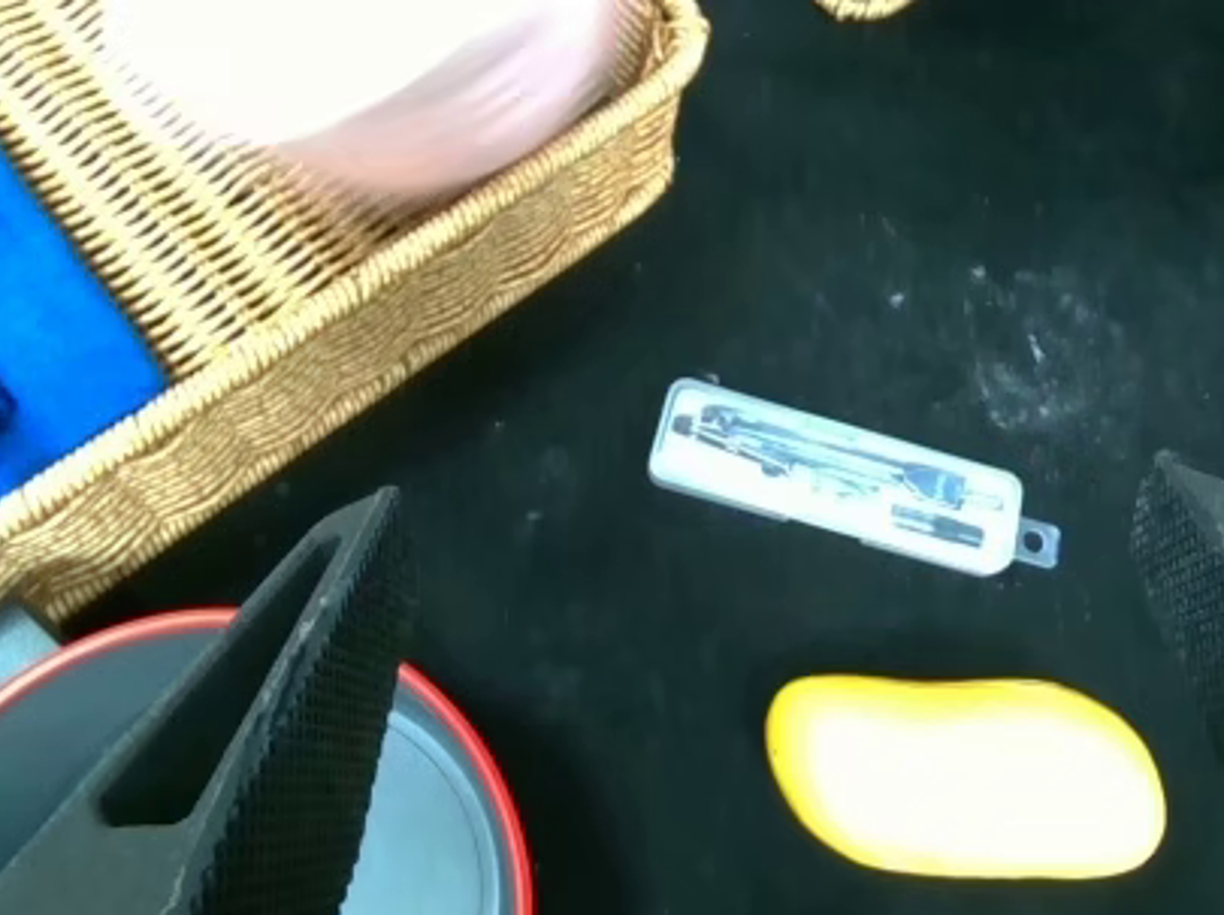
What's the real length of the yellow mango-like fruit, longest dimension?
Maybe 11.2 cm.
i wonder if the yellow mango-like fruit is wider than 8 cm
Nope
Of the slim white case and the yellow mango-like fruit, which sits deeper in the scene?
The slim white case is farther.
Let me know the length of the slim white case.
I'd say 14.4 cm.
Roughly how far is the yellow mango-like fruit at (977, 780) from the slim white case at (751, 454) in the actual scene?
Somewhere around 12.4 cm.
